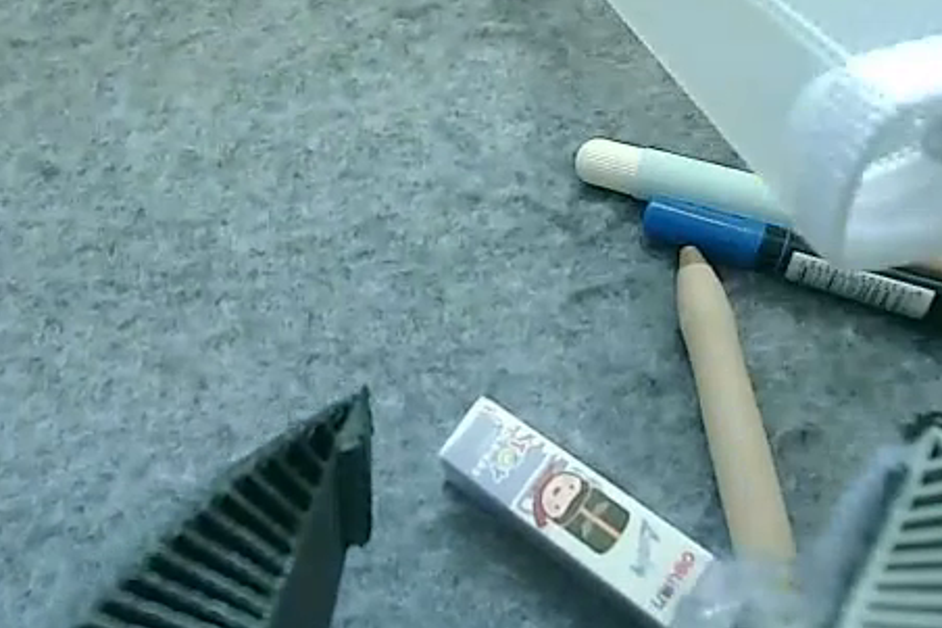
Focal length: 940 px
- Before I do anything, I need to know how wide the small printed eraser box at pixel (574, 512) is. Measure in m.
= 0.017
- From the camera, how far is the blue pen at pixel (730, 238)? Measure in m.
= 0.207
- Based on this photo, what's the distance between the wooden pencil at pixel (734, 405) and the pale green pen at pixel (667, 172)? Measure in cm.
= 5.8
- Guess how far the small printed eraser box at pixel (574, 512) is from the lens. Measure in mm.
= 174
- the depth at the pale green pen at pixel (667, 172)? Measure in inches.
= 8.5
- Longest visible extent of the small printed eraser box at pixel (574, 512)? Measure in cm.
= 5.0
